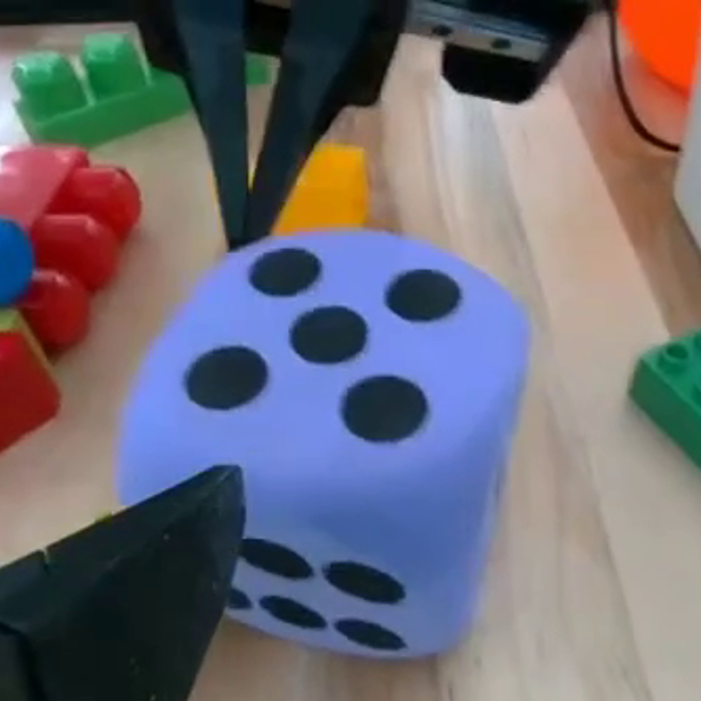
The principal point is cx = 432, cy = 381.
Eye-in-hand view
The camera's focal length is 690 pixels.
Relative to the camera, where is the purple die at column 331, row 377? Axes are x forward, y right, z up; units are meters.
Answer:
(0.134, -0.020, 0.001)
